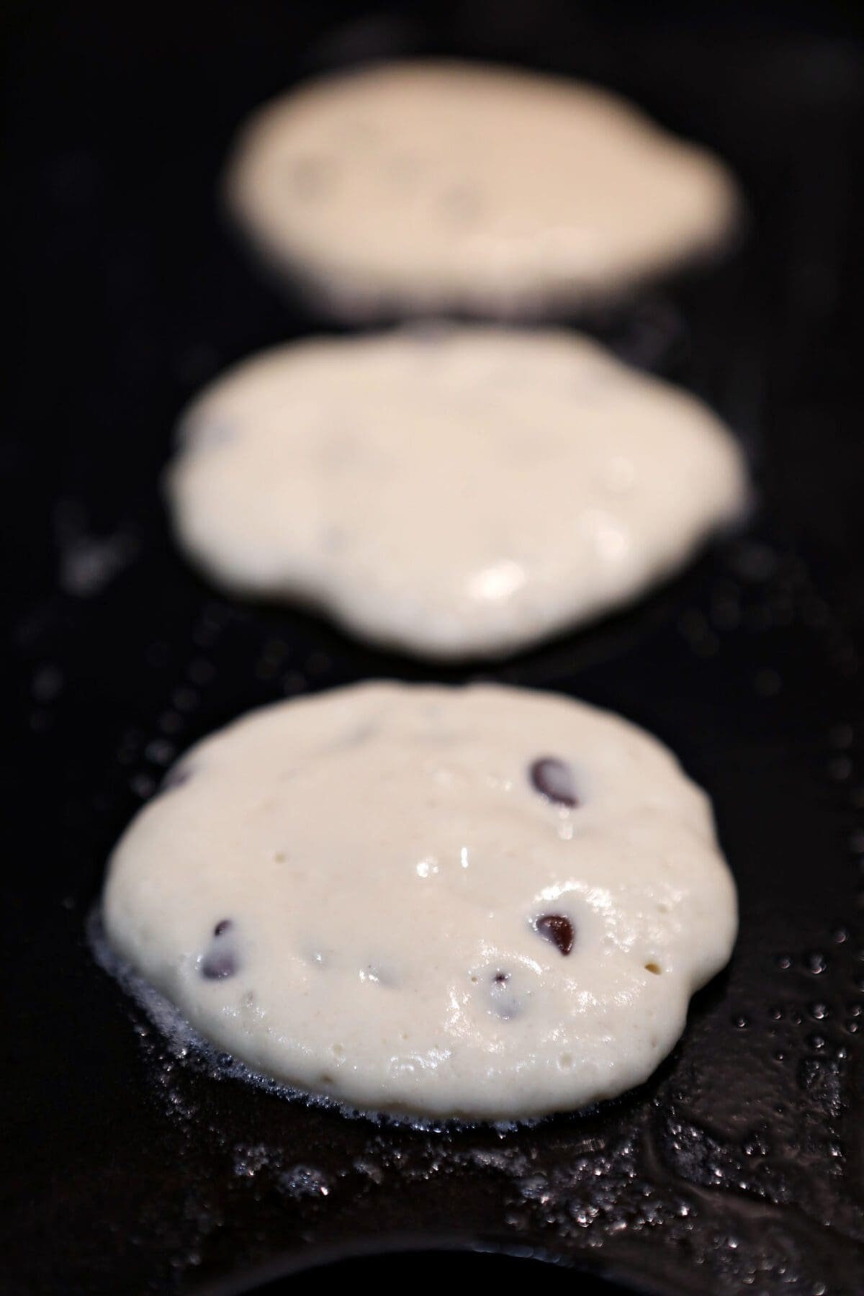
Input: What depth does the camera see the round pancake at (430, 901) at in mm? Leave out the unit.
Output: 357
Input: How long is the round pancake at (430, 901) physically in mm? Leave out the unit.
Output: 102
